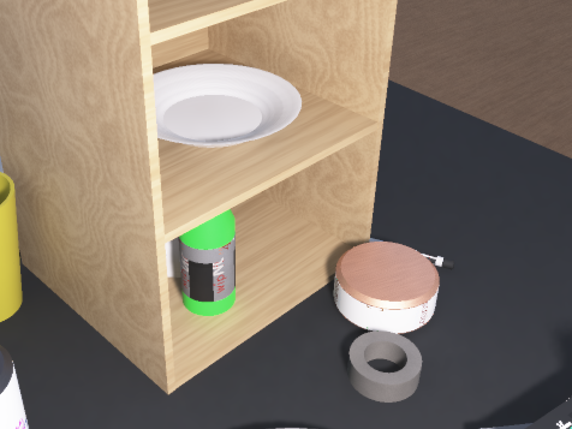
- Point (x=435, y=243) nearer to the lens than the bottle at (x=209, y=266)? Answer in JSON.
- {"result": false}
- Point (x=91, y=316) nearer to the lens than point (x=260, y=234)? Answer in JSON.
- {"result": true}
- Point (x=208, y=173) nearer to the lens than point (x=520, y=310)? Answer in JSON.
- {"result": true}
